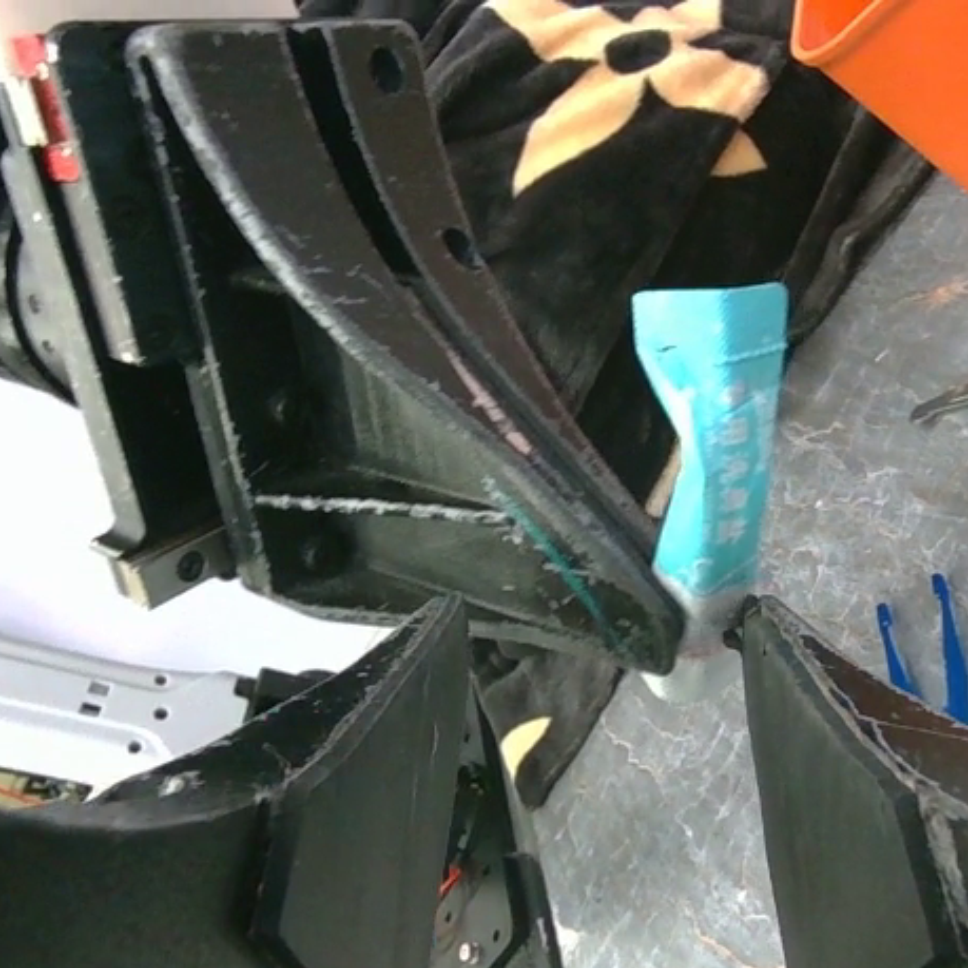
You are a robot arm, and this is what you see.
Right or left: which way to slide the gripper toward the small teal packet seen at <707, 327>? right
